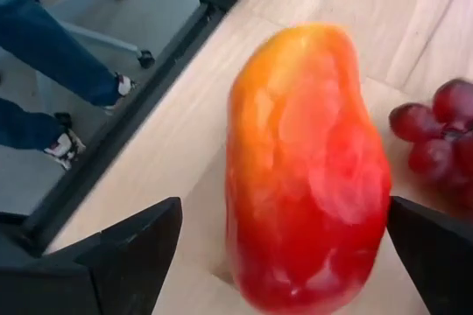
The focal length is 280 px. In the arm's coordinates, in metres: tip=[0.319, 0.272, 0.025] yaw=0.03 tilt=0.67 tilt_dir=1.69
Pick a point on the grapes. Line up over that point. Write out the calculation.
Grapes: pixel (472, 150)
Where the gripper would land: (282, 207)
Error right in the picture ≈ 0.073 m
Error up in the picture ≈ 0.020 m
Picture right, in the arm's axes = (cos(yaw), sin(yaw)) = (cos(0.03), sin(0.03)) = (1.000, 0.030)
Picture up, in the arm's axes = (-sin(yaw), cos(yaw)) = (-0.030, 1.000)
Move = error right × picture right + error up × picture up = 0.073 × (1.000, 0.030) + 0.020 × (-0.030, 1.000) = (0.072, 0.022) m
Goal = tip + move = (0.319, 0.272) + (0.072, 0.022) = (0.391, 0.294) m
Distance to move = √(0.072² + 0.022²) = 0.075 m
Lined up already (within 0.02 m)? 0.075 ≥ 0.02, so no
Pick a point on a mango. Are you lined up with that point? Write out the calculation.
Mango: pixel (307, 171)
Where the gripper would land: (282, 207)
Error right in the picture ≈ 0.007 m
Error up in the picture ≈ 0.007 m
Picture right, in the arm's axes = (cos(yaw), sin(yaw)) = (cos(0.03), sin(0.03)) = (1.000, 0.030)
Picture up, in the arm's axes = (-sin(yaw), cos(yaw)) = (-0.030, 1.000)
Move = error right × picture right + error up × picture up = 0.007 × (1.000, 0.030) + 0.007 × (-0.030, 1.000) = (0.007, 0.007) m
Goal = tip + move = (0.319, 0.272) + (0.007, 0.007) = (0.326, 0.279) m
Distance to move = √(0.007² + 0.007²) = 0.010 m
Lined up (within 0.02 m)? 0.010 < 0.02, so yes
